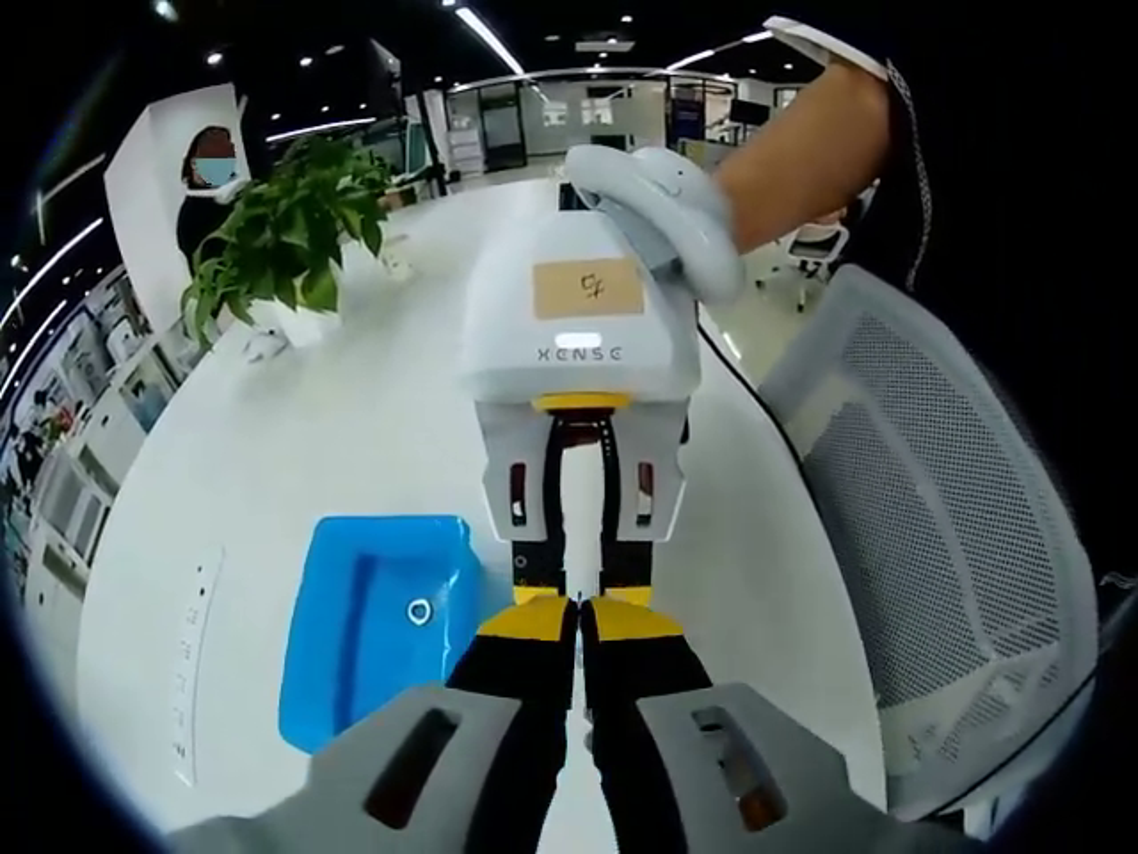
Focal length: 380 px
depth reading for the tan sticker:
8.2 centimeters.
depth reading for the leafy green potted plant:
35.1 centimeters.
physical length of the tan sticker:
2.5 centimeters.
